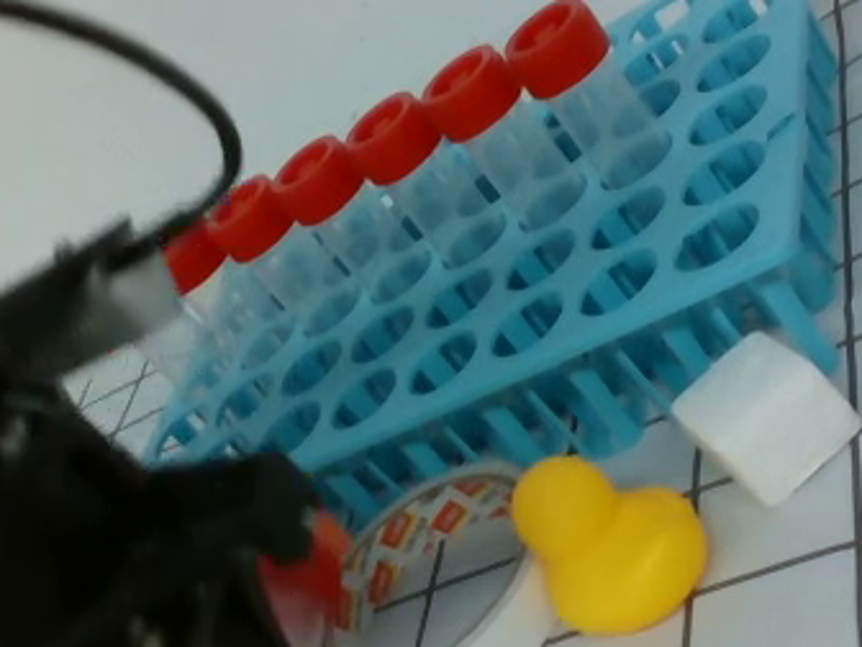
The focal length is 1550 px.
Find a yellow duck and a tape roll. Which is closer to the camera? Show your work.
Yellow duck: at (599, 535), depth ≈ 39.4 cm
Tape roll: at (432, 589), depth ≈ 46.1 cm
Compare the depths: 39.4 < 46.1
Closer: yellow duck
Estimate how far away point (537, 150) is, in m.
0.470
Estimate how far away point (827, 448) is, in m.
0.398
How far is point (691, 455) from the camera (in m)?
0.434
